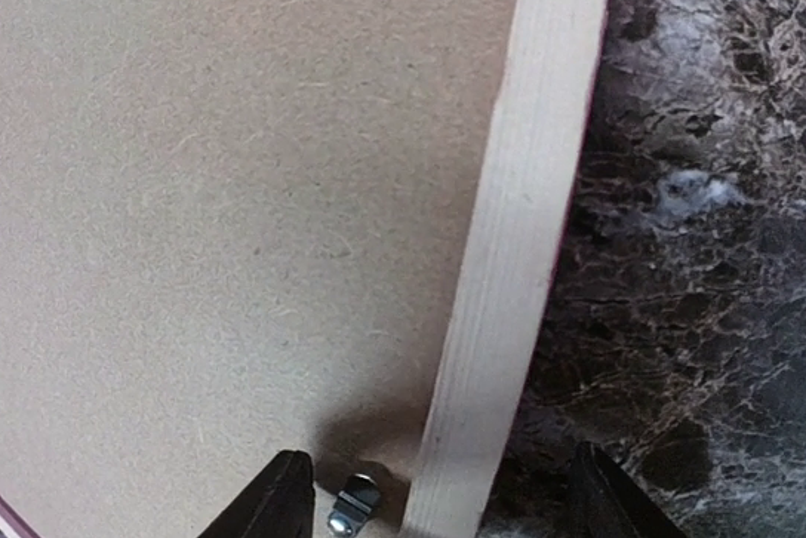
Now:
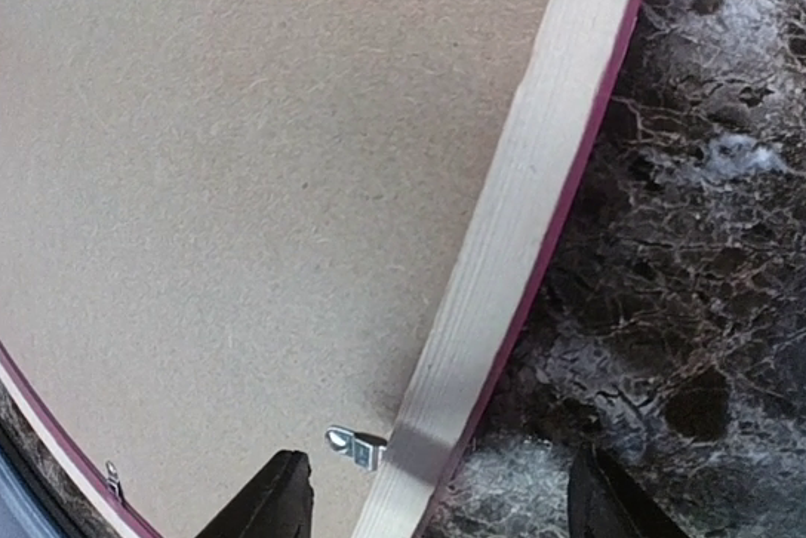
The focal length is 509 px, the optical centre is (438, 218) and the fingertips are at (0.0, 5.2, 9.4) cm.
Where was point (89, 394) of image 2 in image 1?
[61, 502]
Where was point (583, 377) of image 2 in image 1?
[548, 447]
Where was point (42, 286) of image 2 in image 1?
out of view
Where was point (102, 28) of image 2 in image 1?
[15, 100]
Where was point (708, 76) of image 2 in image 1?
[649, 109]
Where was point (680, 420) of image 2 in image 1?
[659, 475]
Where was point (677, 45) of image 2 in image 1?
[611, 78]
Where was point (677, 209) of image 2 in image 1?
[629, 261]
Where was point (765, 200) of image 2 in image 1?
[725, 237]
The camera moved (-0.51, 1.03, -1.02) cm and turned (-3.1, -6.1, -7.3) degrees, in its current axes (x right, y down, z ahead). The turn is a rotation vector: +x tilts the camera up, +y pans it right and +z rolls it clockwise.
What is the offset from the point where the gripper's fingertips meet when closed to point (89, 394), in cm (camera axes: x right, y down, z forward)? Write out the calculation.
In image 1: (61, 502)
Lens distortion: too large to triangulate
Depth: about 17.2 cm
Right of the camera: about -14.8 cm
Down from the camera: about 7.5 cm
Offset = (right, down, depth) - fingertips = (-14.8, 7.5, 17.2) - (0.0, 5.2, 9.4) = (-14.8, 2.3, 7.8) cm
If I closed now, would that point be between the fingertips? no
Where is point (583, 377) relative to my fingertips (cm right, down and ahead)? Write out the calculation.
In image 1: (548, 447)
Lens distortion: too large to triangulate
Depth: about 10.7 cm
Right of the camera: about 3.2 cm
Down from the camera: about 3.5 cm
Offset = (right, down, depth) - fingertips = (3.2, 3.5, 10.7) - (0.0, 5.2, 9.4) = (3.2, -1.7, 1.3) cm
If I closed now, would that point be between the fingertips? no
